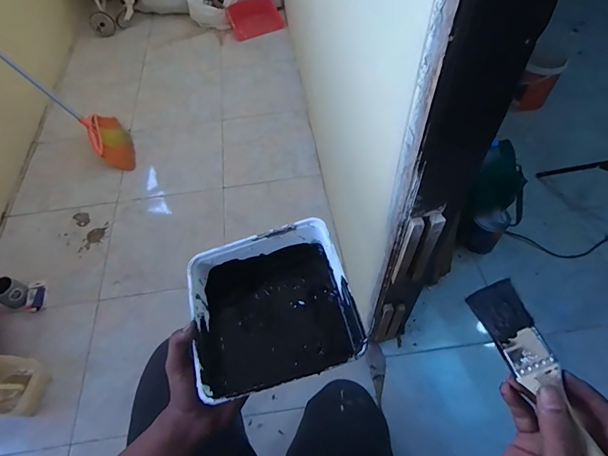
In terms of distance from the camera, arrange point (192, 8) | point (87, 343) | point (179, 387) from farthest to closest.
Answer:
point (192, 8), point (87, 343), point (179, 387)

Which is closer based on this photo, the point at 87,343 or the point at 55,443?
the point at 55,443

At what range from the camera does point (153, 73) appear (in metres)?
1.831

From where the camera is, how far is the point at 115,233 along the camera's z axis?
1.301 m

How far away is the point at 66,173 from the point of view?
1.386m

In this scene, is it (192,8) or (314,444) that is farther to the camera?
(192,8)

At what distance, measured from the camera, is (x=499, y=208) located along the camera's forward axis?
3.617 ft

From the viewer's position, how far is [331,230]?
129.5 cm

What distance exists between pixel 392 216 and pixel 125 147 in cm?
128.3

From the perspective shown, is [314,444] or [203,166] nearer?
[314,444]

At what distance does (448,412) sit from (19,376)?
44.20 inches

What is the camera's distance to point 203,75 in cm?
179.1

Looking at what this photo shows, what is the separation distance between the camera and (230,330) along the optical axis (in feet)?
1.697

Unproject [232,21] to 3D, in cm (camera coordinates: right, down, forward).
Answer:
(-36.6, -106.5, 193.8)

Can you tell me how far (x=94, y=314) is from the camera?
3.730 feet

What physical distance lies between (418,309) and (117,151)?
1.246m

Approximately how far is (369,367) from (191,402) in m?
0.648

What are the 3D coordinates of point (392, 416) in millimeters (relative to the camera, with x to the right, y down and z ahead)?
(220, 469, 942)

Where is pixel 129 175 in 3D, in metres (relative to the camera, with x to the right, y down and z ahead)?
(-0.672, -0.202, 1.448)

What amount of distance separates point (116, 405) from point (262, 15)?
6.262 ft

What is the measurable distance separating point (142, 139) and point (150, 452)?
4.614 ft

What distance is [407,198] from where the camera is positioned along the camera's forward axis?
1.825 feet

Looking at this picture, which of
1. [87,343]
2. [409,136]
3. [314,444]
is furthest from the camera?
[87,343]
